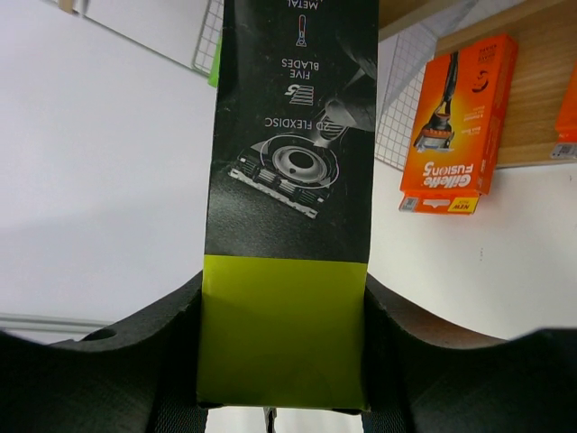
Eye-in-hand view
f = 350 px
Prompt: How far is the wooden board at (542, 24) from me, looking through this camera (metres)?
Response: 0.362

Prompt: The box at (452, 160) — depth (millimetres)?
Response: 390

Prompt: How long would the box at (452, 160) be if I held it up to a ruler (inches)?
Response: 7.9

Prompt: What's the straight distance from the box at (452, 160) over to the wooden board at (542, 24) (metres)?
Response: 0.161

